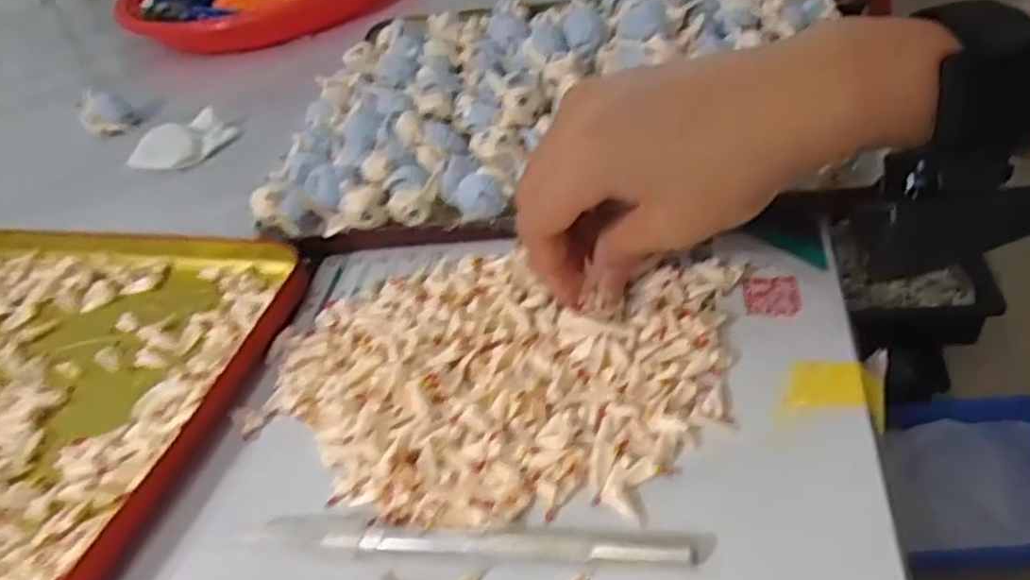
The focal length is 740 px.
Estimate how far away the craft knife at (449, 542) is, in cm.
23.3
